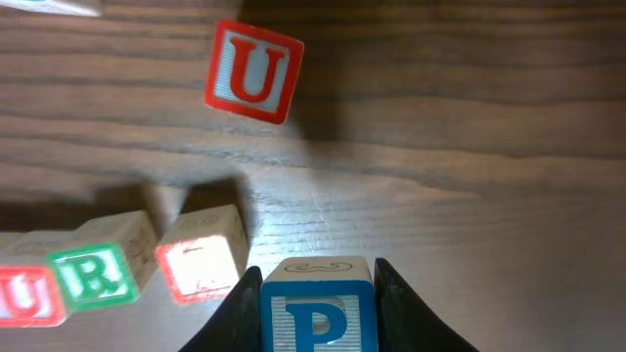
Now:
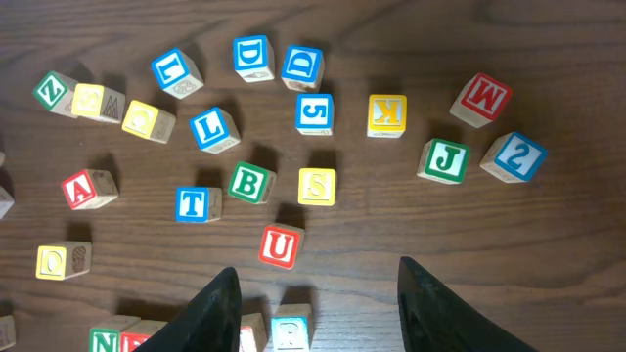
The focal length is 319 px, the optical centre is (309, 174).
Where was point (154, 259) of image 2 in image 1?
out of view
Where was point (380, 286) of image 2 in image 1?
[435, 162]
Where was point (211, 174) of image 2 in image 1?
out of view
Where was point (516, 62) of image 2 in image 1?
out of view
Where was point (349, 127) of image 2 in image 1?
out of view
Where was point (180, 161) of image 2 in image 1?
out of view
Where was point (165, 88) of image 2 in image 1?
out of view
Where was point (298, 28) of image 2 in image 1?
out of view
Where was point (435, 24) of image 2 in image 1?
out of view
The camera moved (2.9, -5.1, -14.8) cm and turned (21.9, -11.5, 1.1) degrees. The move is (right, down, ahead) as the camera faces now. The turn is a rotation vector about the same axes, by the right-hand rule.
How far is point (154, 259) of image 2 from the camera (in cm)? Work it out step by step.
Match in image 1: out of view, so can't triangulate
Estimated depth: about 31.1 cm
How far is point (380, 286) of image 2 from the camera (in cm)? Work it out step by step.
Match in image 1: (435, 162)
Lens distortion: small
With the camera's turn undone = (435, 162) rotated by (-21.9, 11.5, -1.1) degrees = (530, 291)
Disparity in x = 530 - 380 = 150 px
Pixels from centre = 530 - 309 = 221 px
Depth = (focal length * move right - pixels from centre * move ahead) / disparity = (319 * 2.9 - 221 * (-14.8)) / 150 = (925.1 - (-3270.8)) / 150 = 4195.9 / 150 = 28.0 cm
